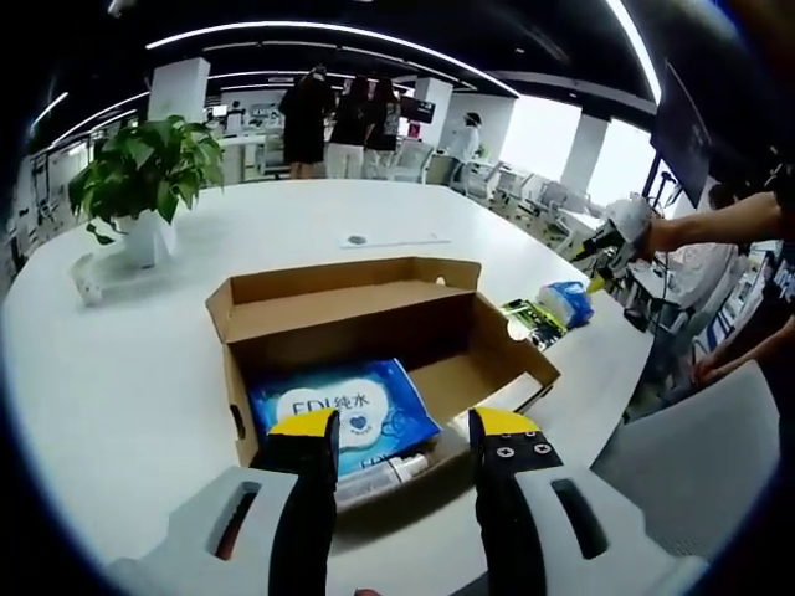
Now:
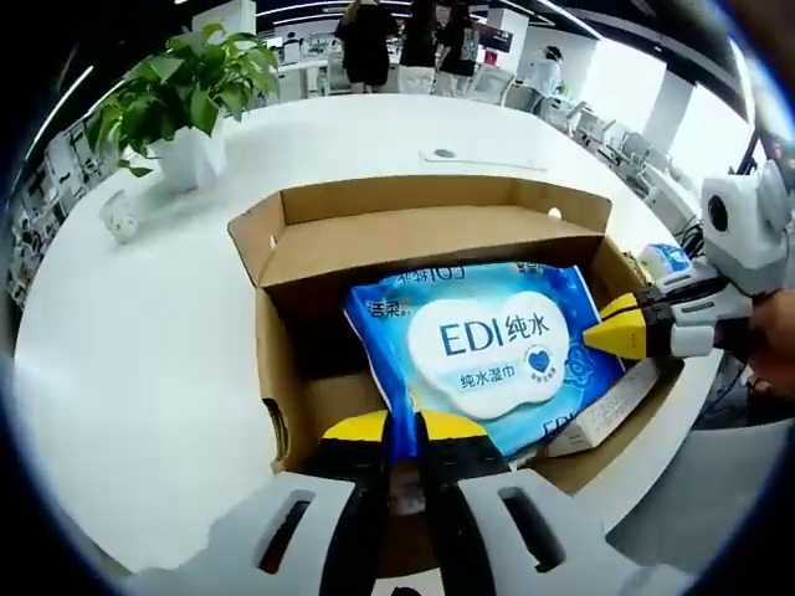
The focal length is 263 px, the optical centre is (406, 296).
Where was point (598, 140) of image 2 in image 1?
[516, 197]
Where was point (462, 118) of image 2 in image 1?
[378, 202]
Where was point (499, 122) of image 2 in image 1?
[412, 201]
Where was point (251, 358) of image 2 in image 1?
[214, 405]
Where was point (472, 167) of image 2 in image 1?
[381, 249]
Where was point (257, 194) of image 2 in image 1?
[207, 277]
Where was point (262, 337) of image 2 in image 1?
[231, 374]
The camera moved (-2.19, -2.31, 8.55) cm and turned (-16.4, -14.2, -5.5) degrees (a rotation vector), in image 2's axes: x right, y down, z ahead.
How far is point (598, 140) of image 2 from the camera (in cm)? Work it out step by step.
Same point in image 1: (516, 197)
Lens distortion: too large to triangulate
Depth by eye: about 279.1 cm
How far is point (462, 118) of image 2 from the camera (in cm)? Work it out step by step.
Same point in image 1: (378, 202)
Lens distortion: too large to triangulate
Depth by eye: about 61.6 cm
